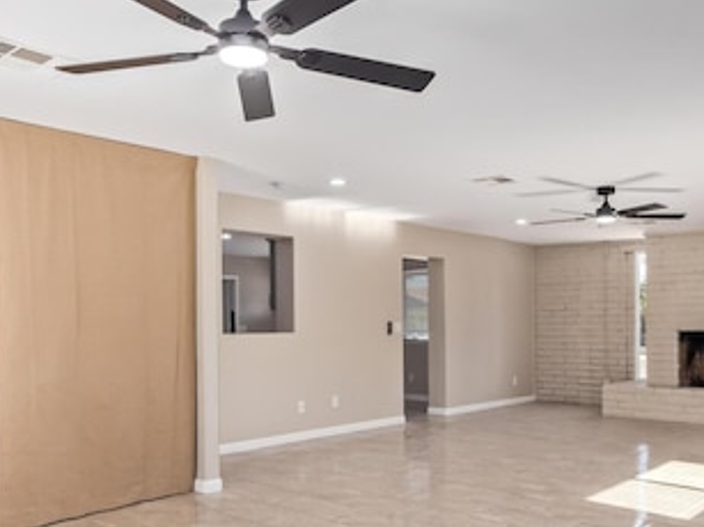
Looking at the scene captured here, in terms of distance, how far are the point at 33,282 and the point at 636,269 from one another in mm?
8330

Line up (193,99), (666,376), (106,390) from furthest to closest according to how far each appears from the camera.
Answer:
(666,376) > (106,390) > (193,99)

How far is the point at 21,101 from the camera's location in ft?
13.1

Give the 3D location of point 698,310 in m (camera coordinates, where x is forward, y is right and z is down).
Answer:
(9.03, 4.42, 0.62)

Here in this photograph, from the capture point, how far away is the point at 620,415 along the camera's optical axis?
8.96 metres

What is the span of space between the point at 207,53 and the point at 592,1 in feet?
4.65

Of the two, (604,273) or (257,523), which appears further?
(604,273)

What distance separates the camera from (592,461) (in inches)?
242

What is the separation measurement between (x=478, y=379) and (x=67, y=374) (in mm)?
6284

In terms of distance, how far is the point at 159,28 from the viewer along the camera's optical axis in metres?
2.99

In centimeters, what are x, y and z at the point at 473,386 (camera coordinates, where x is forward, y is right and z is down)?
(954, 165, 168)

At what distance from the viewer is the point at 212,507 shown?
4712 mm

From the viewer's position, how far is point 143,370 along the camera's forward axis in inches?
193

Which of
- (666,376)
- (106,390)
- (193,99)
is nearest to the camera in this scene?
(193,99)

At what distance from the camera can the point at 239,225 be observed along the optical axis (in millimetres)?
6910

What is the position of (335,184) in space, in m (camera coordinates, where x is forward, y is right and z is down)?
(6.22, -0.14, -0.66)

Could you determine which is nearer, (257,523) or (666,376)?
(257,523)

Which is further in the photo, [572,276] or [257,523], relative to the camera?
[572,276]

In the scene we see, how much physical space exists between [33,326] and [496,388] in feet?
23.0

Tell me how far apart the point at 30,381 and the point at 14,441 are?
14.3 inches

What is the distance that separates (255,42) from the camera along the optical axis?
8.06 feet

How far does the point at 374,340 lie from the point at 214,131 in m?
4.20

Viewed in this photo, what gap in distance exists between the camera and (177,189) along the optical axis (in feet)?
17.1
